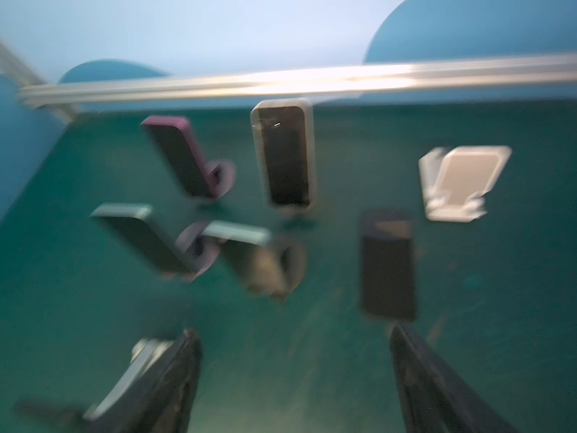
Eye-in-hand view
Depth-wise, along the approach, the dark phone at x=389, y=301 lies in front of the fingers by 16.9 centimeters.
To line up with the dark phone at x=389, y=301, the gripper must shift right.
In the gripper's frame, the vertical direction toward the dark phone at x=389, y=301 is down.
